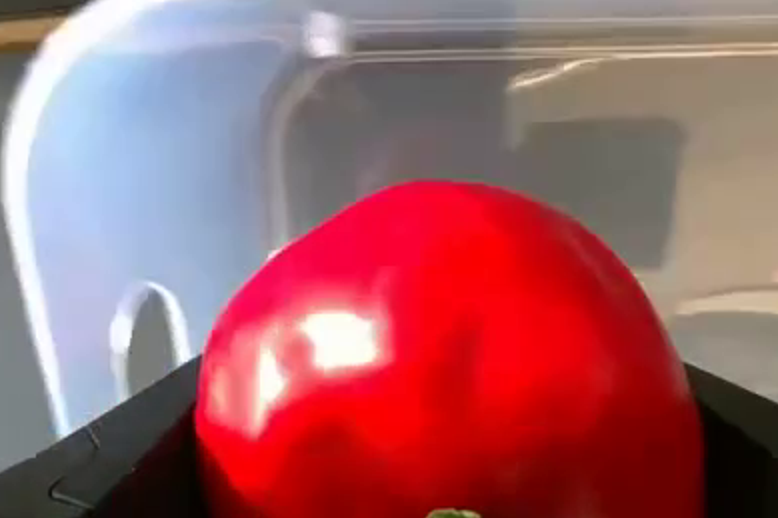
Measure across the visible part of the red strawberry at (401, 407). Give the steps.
Real span ≈ 5.7 cm
Edge pixels: (196, 409), (692, 405)
Span in pixels = √((692 − 196)² + (409 − 405)²) = 496 px
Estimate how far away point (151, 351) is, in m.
0.172
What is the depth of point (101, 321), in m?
0.170
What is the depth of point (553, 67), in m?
0.135
